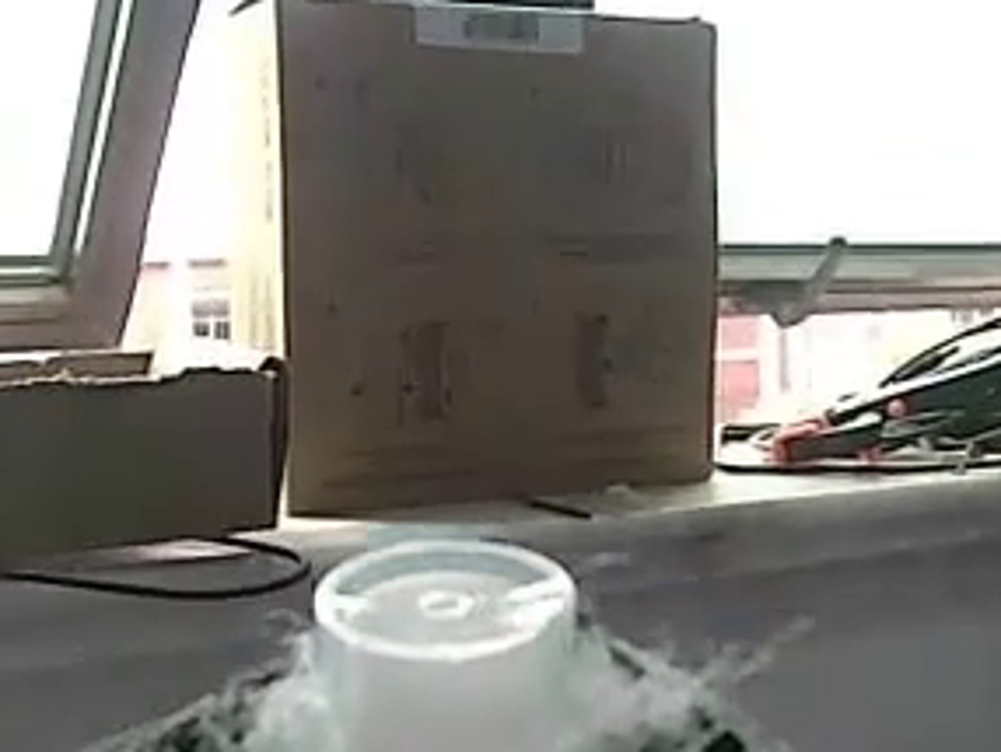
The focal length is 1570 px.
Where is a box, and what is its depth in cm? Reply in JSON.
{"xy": [474, 264], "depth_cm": 60.9}
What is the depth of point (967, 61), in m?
1.236
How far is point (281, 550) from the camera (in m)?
0.513
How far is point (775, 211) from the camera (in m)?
1.206
